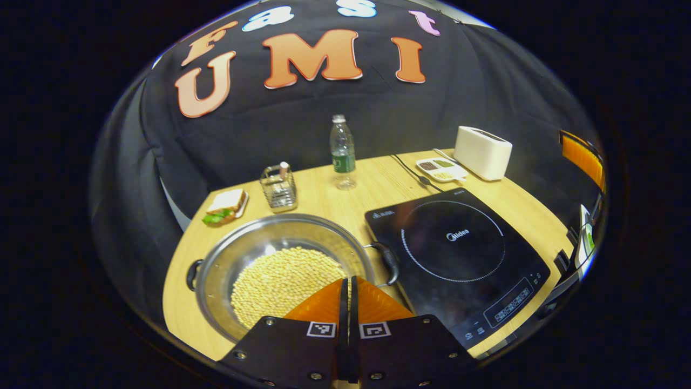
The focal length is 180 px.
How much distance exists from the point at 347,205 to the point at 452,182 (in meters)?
0.322

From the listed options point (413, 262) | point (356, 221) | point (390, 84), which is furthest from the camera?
point (390, 84)

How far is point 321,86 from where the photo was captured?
0.474m

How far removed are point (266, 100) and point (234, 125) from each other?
0.530ft

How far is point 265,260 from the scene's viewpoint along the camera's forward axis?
0.846ft

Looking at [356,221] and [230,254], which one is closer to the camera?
[230,254]

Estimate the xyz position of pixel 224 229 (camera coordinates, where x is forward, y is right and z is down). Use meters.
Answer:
(0.345, -0.304, 0.095)

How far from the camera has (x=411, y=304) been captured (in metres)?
0.156

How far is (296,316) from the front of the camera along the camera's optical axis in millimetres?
77

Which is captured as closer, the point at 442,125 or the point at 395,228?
the point at 395,228

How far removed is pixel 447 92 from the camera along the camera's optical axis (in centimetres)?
53.9

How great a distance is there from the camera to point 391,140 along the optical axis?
656 mm

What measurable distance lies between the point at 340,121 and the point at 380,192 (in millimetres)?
225

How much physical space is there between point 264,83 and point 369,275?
664 millimetres

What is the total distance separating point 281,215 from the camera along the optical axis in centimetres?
28.2

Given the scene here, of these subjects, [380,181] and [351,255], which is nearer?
[351,255]

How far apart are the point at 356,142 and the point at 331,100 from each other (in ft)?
0.692

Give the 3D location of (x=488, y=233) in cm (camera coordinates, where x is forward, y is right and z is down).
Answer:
(21.4, 25.1, 7.3)

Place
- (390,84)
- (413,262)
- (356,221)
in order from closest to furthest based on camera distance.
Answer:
(413,262)
(356,221)
(390,84)

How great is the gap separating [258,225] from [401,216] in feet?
0.832

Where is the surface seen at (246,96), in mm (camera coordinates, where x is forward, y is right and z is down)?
(426, -346, -397)

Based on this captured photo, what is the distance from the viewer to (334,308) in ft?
0.300

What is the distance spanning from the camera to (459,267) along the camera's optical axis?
0.595ft
